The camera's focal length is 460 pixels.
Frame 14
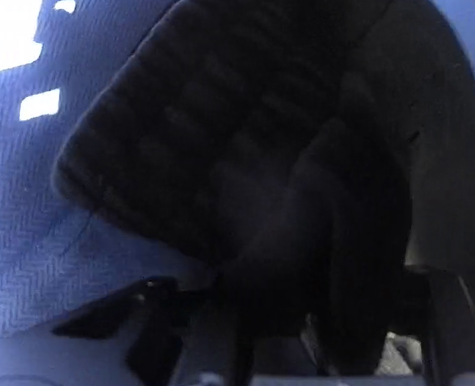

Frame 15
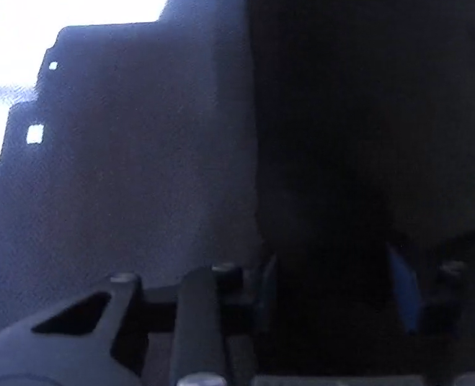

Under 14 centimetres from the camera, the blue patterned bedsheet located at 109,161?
no

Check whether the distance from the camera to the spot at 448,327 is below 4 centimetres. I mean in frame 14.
no

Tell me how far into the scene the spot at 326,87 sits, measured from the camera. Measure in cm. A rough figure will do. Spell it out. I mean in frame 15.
seventeen centimetres

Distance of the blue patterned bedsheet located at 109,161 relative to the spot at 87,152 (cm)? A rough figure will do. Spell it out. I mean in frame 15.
one centimetre

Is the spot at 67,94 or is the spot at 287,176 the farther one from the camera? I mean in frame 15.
the spot at 67,94

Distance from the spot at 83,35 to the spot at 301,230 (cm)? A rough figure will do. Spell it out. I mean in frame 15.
fifteen centimetres

